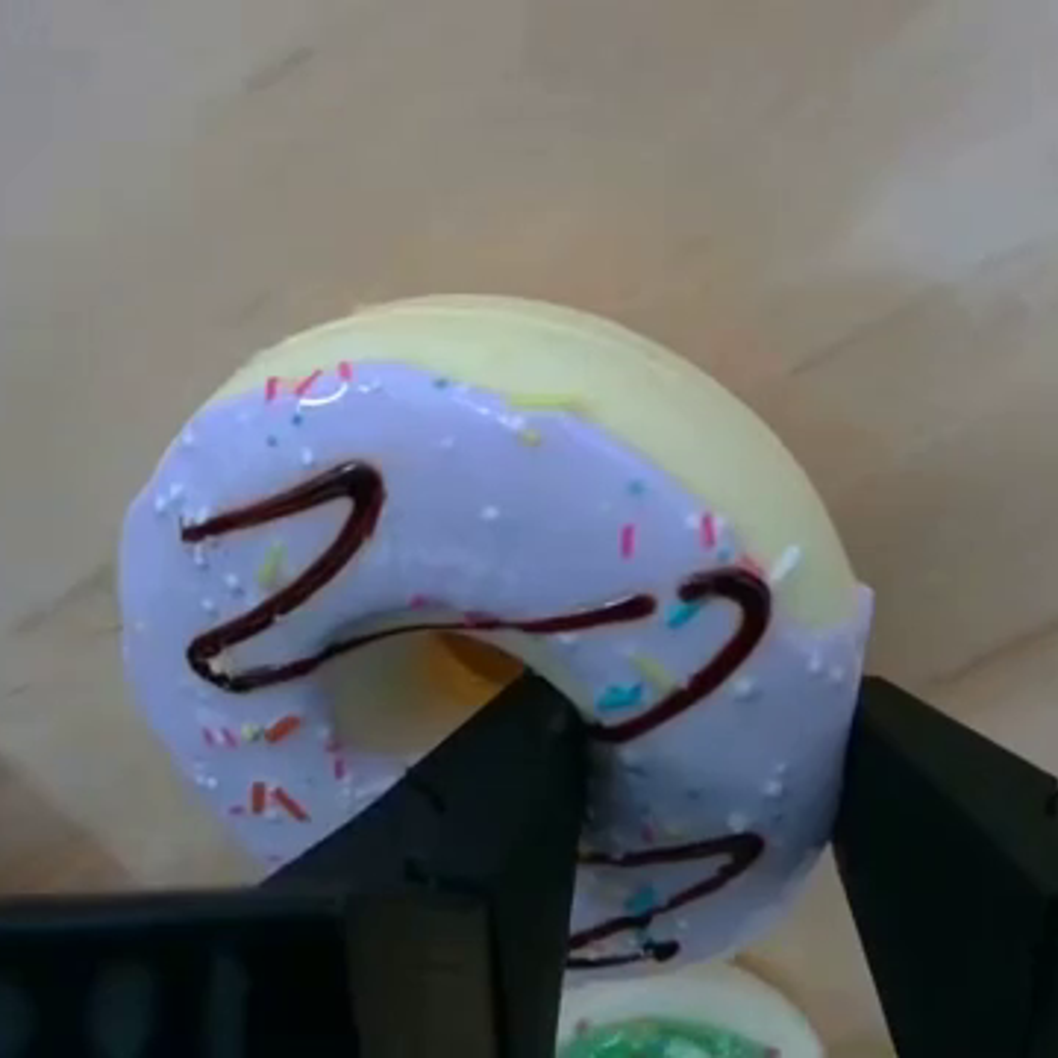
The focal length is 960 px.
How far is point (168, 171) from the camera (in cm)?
11.0
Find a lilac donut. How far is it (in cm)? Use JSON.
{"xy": [439, 504], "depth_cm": 8.4}
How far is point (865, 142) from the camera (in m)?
0.11
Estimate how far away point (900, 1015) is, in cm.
8.4
